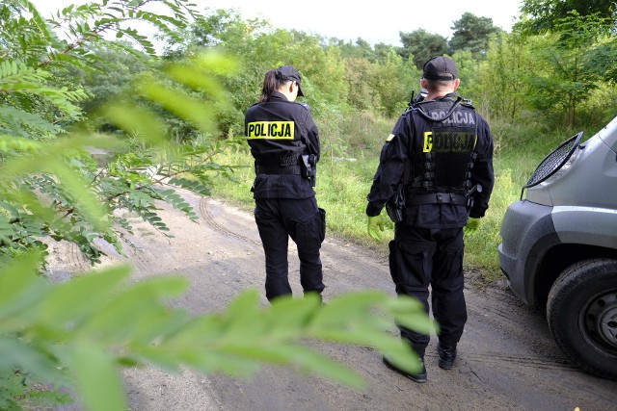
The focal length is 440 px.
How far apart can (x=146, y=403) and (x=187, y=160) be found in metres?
1.77

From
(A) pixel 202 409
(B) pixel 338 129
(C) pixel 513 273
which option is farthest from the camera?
(B) pixel 338 129

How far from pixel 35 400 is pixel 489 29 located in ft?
124

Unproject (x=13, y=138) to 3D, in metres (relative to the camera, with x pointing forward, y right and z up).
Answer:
(0.53, -0.35, 0.08)

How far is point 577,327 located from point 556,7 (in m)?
14.3

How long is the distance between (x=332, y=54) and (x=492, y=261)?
1878 centimetres

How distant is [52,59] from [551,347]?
3.29 m

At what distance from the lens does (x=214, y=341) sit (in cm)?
33

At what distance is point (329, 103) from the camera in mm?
12438

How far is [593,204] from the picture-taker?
2.53 metres

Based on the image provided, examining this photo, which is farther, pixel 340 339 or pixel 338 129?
pixel 338 129

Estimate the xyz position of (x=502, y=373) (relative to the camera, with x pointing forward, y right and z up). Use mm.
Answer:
(2766, 1212, -1053)

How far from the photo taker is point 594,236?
250cm

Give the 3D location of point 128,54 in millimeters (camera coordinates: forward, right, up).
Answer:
(1109, -450, 379)

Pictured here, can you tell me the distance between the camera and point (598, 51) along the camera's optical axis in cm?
1106

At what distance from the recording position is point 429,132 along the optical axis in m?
2.58

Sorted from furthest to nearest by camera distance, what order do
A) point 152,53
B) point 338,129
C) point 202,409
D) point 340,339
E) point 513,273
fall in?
point 338,129, point 513,273, point 202,409, point 152,53, point 340,339

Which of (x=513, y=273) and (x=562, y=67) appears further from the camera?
(x=562, y=67)

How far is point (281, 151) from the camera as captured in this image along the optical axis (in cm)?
312

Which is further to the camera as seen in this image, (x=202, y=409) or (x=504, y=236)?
(x=504, y=236)

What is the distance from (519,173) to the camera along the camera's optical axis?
8.54 meters

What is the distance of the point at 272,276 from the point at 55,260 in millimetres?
2392

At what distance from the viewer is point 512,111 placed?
55.8 feet
